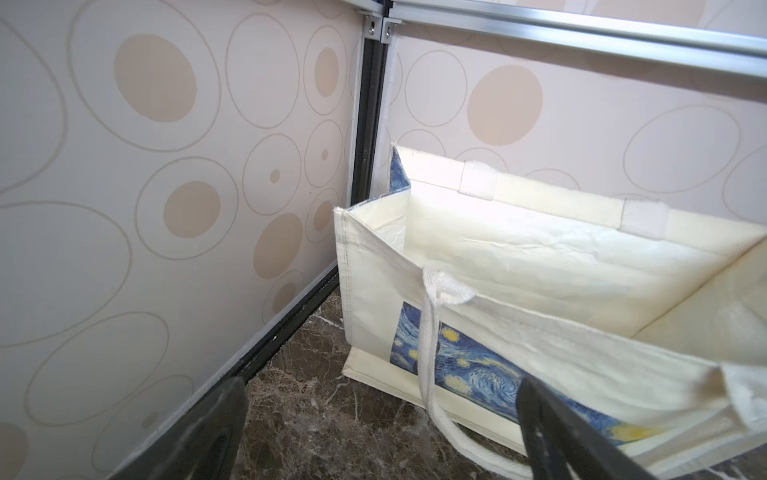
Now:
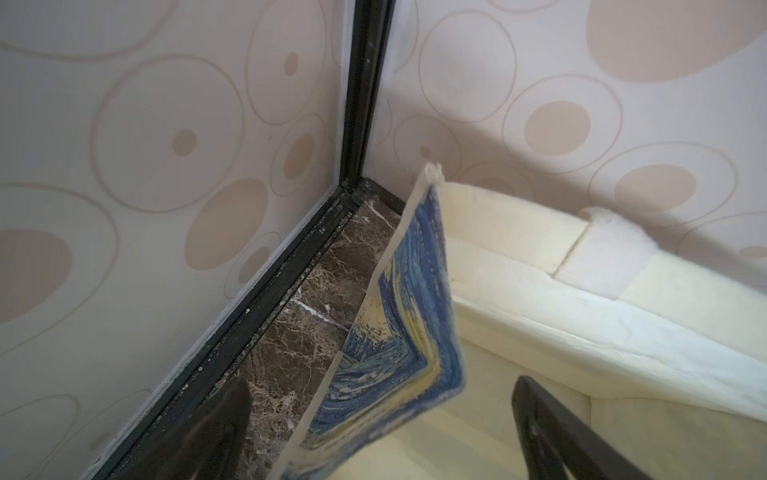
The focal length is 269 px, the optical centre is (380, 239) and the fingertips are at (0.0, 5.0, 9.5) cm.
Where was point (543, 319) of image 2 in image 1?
[471, 231]
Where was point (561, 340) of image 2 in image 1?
[491, 252]
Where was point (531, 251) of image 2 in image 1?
[445, 177]
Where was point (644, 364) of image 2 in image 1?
[538, 254]
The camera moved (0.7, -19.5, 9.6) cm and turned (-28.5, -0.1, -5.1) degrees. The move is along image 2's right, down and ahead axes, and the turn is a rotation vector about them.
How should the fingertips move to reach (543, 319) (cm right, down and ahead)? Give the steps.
In image 1: (471, 231)
Lens distortion: small
Corrected for the turn = (471, 231) rotated by (28.5, 0.1, 5.1) degrees = (492, 93)
Disparity in y = 93 - 319 = -226 px
Pixels from centre = 93 - 239 = -146 px
Depth = (focal length * move down - pixels from centre * move ahead) / disparity = (269 * (-19.5) - (-146) * 9.6) / (-226) = (-5245.5 - (-1401.6)) / (-226) = -3843.9 / (-226) = 17.0 cm
Right of the camera ≈ 10.3 cm
Down from the camera ≈ 4.8 cm
From the fingertips = (right, down, depth) - fingertips = (10.3, 4.8, 17.0) - (0.0, 5.0, 9.5) = (10.3, -0.2, 7.5) cm
Is that point where the fingertips would close? no
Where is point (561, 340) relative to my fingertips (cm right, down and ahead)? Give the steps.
In image 1: (491, 252)
Lens distortion: small
Corrected for the turn = (491, 252) rotated by (28.5, 0.1, 5.1) degrees = (507, 121)
Disparity in y = 121 - 340 = -219 px
Pixels from centre = 121 - 239 = -118 px
Depth = (focal length * move down - pixels from centre * move ahead) / disparity = (269 * (-19.5) - (-118) * 9.6) / (-219) = (-5245.5 - (-1132.8)) / (-219) = -4112.7 / (-219) = 18.8 cm
Right of the camera ≈ 12.7 cm
Down from the camera ≈ 6.6 cm
From the fingertips = (right, down, depth) - fingertips = (12.7, 6.6, 18.8) - (0.0, 5.0, 9.5) = (12.7, 1.6, 9.3) cm
Is that point where the fingertips would close? no
